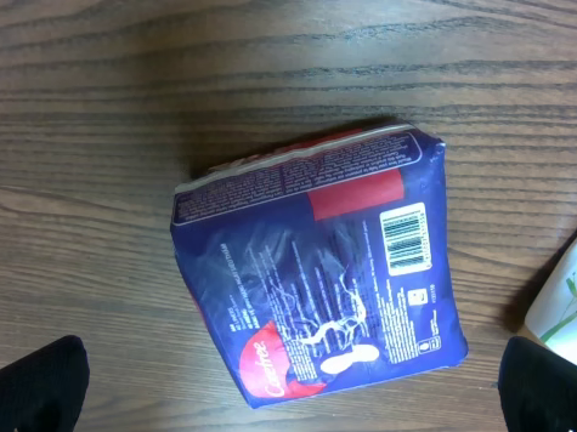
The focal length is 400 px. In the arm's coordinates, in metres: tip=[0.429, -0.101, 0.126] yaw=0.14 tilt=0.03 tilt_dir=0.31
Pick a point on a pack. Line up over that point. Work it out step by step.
Pack: at (310, 225)
Spot straight below the gripper: (278, 223)
Offset right in the image ~ 0.013 m
Offset up in the image ~ -0.001 m
Image right, in the arm's axes = (cos(yaw), sin(yaw)) = (cos(0.14), sin(0.14)) = (0.990, 0.140)
Image up, in the arm's axes = (-sin(yaw), cos(yaw)) = (-0.140, 0.990)
Move = offset right * image right + offset up * image up = 0.013 * (0.990, 0.140) + (-0.001) * (-0.140, 0.990) = (0.013, 0.001) m
New position = tip + move = (0.429, -0.101) + (0.013, 0.001) = (0.442, -0.100) m
Length of the move = sqrt(0.013**2 + 0.001**2) = 0.013 m
Lined up before the move (within 0.02 m)? 0.013 < 0.02, so yes
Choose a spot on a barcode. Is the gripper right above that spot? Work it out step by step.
Barcode: at (403, 220)
Spot straight below the gripper: (278, 223)
Offset right in the image ~ 0.051 m
Offset up in the image ~ 0.001 m
Image right, in the arm's axes = (cos(yaw), sin(yaw)) = (cos(0.14), sin(0.14)) = (0.990, 0.140)
Image up, in the arm's axes = (-sin(yaw), cos(yaw)) = (-0.140, 0.990)
Move = offset right * image right + offset up * image up = 0.051 * (0.990, 0.140) + 0.001 * (-0.140, 0.990) = (0.050, 0.008) m
New position = tip + move = (0.429, -0.101) + (0.050, 0.008) = (0.479, -0.093) m
Length of the move = sqrt(0.050**2 + 0.008**2) = 0.051 m
Lined up (within 0.02 m)? 0.051 >= 0.02, so no
